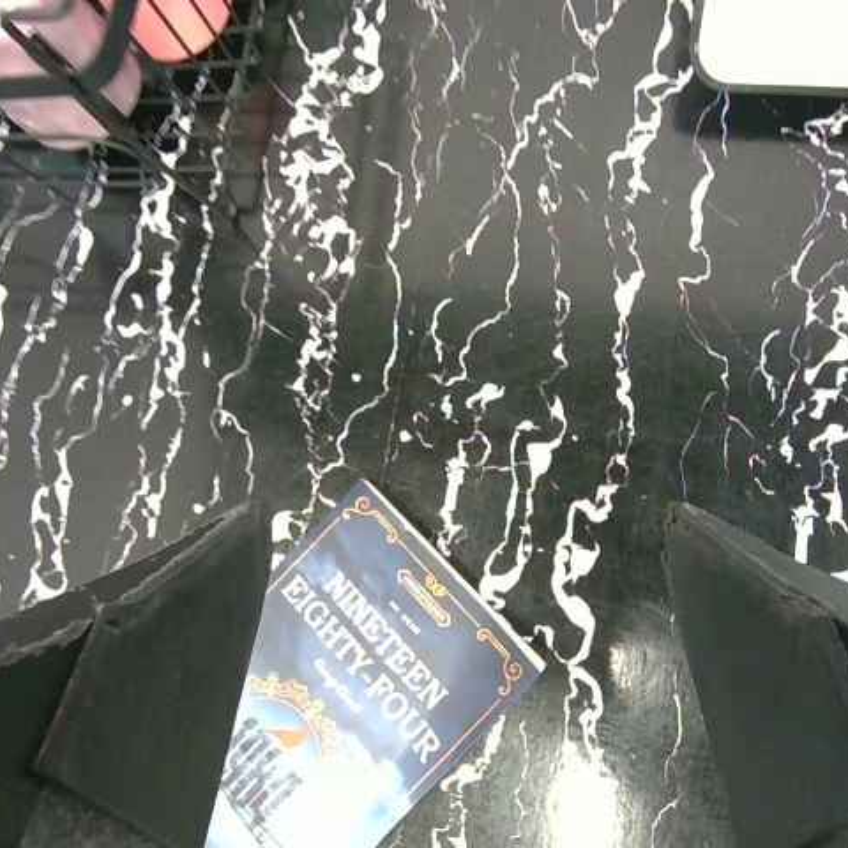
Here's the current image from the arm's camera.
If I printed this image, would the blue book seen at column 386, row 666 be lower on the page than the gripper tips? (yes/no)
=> Yes.
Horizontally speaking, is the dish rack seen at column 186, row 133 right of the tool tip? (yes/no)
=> No.
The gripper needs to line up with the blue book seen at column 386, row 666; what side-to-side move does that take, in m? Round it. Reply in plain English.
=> Measured sideways from the fingers, the position of the blue book seen at column 386, row 666 is 0.04 m left.
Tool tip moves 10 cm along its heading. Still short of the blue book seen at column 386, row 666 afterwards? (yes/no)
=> No.
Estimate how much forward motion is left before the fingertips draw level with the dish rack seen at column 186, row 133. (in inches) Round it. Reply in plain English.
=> In the pointing direction, the distance still to close between the jaws and the dish rack seen at column 186, row 133 is 15 in.
